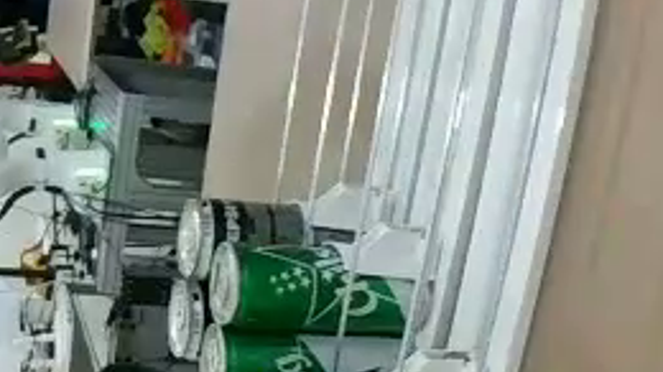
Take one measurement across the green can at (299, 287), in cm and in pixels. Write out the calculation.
True size ≈ 13.0 cm
Opposite edges: (210, 284), (413, 293)
Size in pixels = sqrt((413 - 210)^2 + (293 - 284)^2) = 203 px
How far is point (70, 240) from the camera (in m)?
3.045
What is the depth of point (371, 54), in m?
0.699
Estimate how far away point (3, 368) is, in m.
3.116
